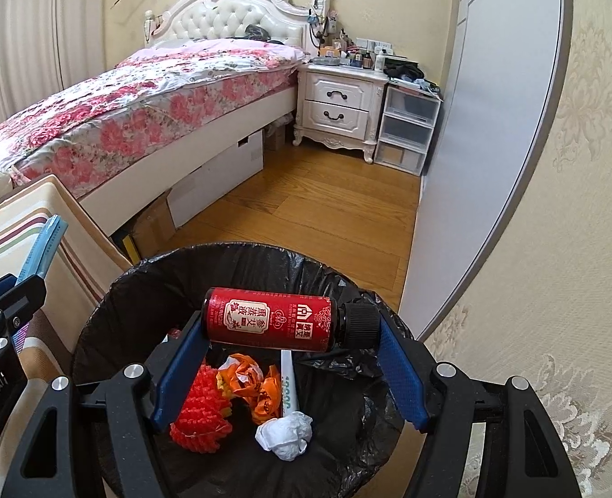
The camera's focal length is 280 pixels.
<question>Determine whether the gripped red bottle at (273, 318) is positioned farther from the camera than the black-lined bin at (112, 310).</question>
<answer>no</answer>
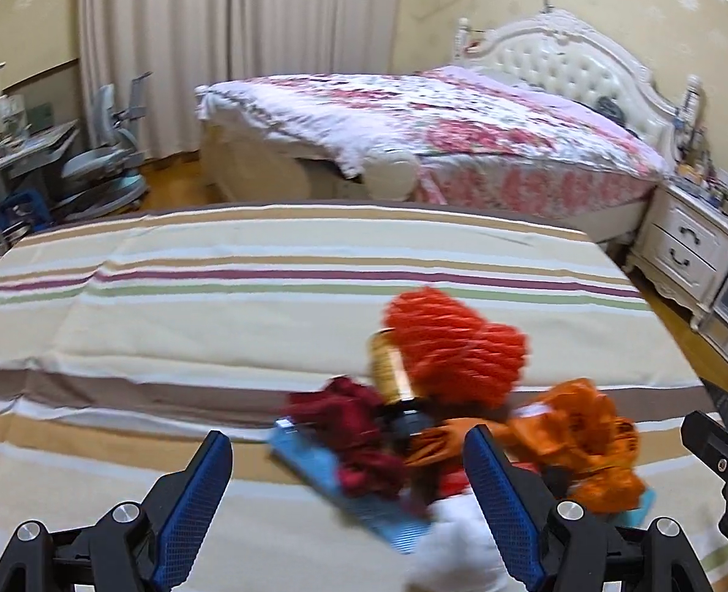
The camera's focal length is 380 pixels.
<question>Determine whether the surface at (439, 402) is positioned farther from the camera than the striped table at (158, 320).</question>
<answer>no</answer>
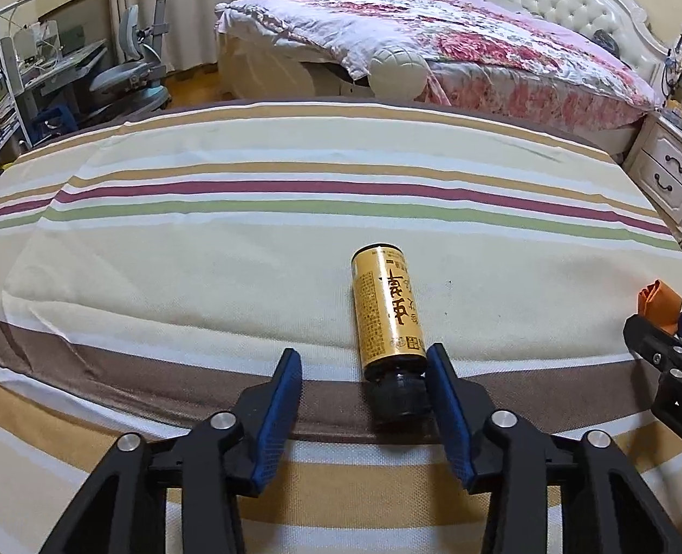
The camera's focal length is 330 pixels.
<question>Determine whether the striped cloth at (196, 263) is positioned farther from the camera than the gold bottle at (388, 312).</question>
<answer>yes</answer>
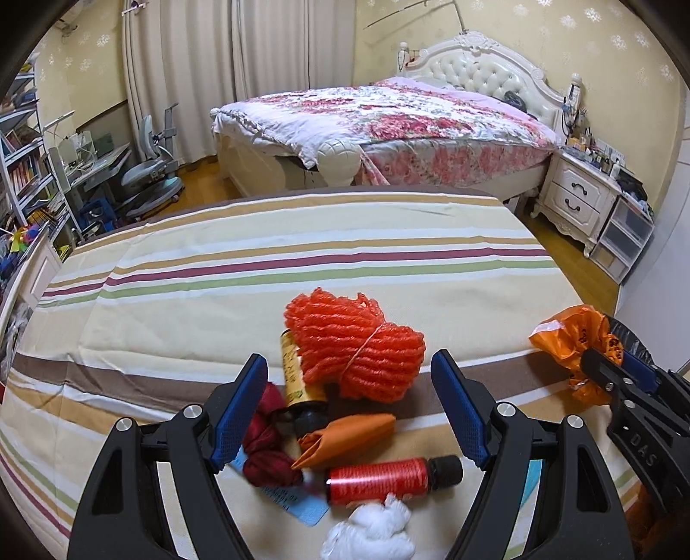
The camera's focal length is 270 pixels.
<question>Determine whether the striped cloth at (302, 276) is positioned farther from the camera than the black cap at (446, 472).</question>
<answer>yes</answer>
